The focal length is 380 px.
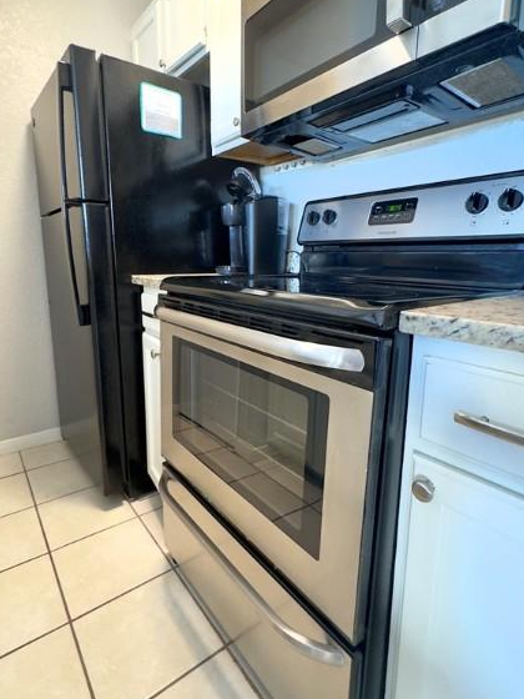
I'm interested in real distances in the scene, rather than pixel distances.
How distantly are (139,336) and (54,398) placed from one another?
1032mm

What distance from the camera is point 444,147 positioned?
107 cm

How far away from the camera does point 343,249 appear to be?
129 cm

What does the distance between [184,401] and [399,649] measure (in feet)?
2.45

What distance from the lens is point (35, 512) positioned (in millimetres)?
1655

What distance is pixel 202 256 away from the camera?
1.67 metres

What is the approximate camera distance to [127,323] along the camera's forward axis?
5.00ft

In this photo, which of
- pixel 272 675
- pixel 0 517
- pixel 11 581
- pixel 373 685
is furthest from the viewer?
pixel 0 517

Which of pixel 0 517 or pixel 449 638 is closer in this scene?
pixel 449 638

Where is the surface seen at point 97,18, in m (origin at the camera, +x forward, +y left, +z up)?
(1.90, 0.89, 1.81)

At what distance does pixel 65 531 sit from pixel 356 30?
6.24 ft

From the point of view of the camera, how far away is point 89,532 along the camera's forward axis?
154 cm

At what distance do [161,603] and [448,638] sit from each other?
931mm

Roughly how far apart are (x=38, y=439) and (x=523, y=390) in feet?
7.93

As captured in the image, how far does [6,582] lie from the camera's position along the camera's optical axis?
1.30m

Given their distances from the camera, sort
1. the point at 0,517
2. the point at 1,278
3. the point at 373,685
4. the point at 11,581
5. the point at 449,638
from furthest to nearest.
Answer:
the point at 1,278 → the point at 0,517 → the point at 11,581 → the point at 373,685 → the point at 449,638

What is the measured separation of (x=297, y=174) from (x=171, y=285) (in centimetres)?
81

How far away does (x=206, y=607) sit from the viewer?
1.23 m

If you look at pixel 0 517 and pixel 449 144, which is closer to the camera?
pixel 449 144

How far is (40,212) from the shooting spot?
1931mm

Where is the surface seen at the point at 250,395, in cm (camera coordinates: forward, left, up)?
(92, 3, -10)

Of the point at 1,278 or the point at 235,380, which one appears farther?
the point at 1,278

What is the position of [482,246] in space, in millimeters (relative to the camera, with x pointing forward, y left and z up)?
(949, -546, 262)
